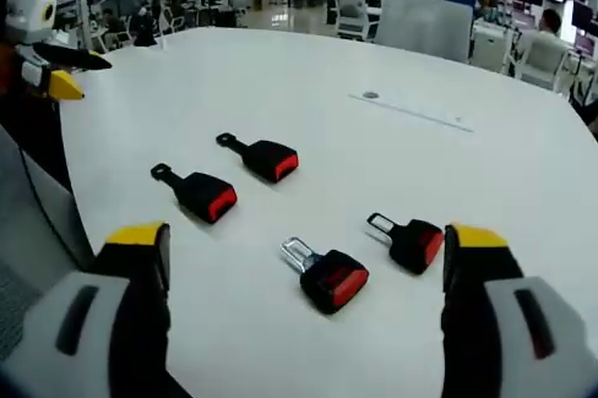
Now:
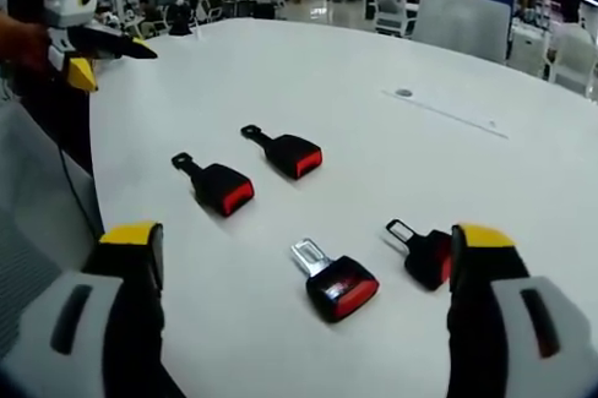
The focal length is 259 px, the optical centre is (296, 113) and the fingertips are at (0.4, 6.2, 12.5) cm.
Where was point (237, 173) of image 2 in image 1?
[218, 180]
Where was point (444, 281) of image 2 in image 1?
[428, 265]
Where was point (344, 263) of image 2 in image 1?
[334, 257]
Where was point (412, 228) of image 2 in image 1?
[392, 219]
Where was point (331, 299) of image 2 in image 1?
[327, 291]
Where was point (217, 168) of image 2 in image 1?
[198, 176]
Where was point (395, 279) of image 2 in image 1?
[382, 267]
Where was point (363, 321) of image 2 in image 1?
[357, 309]
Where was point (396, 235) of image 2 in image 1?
[378, 227]
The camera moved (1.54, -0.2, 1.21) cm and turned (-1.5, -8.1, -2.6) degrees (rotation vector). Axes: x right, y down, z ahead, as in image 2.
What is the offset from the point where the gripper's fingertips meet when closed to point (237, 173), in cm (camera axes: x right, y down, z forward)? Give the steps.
Same point in image 1: (218, 180)
Lens distortion: too large to triangulate
Depth by eye ~ 29.8 cm
Right of the camera ~ -7.1 cm
Down from the camera ~ 7.2 cm
Offset = (right, down, depth) - fingertips = (-7.1, 7.2, 29.8) - (0.4, 6.2, 12.5) = (-7.5, 1.0, 17.3) cm
Would closing now pinch that exact spot? no
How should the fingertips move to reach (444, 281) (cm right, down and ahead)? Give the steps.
Same point in image 1: (428, 265)
Lens distortion: too large to triangulate
Depth by eye ~ 16.6 cm
Right of the camera ~ 13.2 cm
Down from the camera ~ 15.0 cm
Offset = (right, down, depth) - fingertips = (13.2, 15.0, 16.6) - (0.4, 6.2, 12.5) = (12.8, 8.8, 4.1) cm
Would closing now pinch that exact spot? no
